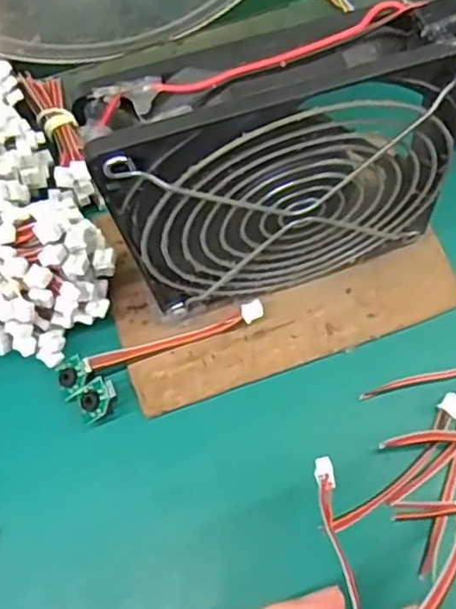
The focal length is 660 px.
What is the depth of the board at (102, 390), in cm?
27.0
